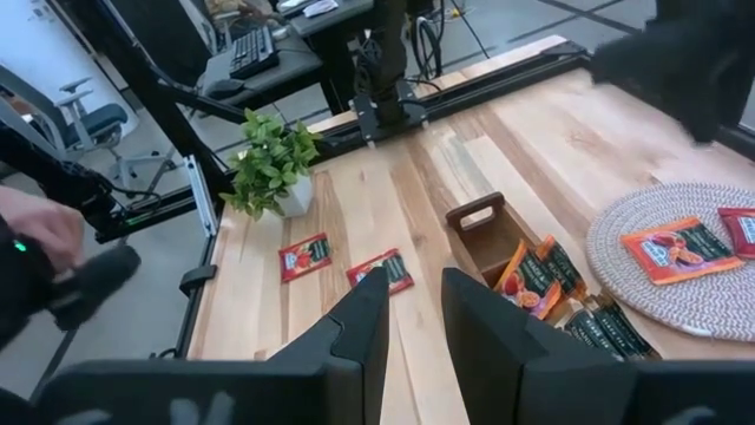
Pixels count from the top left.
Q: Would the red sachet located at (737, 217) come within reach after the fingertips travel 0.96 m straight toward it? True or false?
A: true
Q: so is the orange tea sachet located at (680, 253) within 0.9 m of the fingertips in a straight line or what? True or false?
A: true
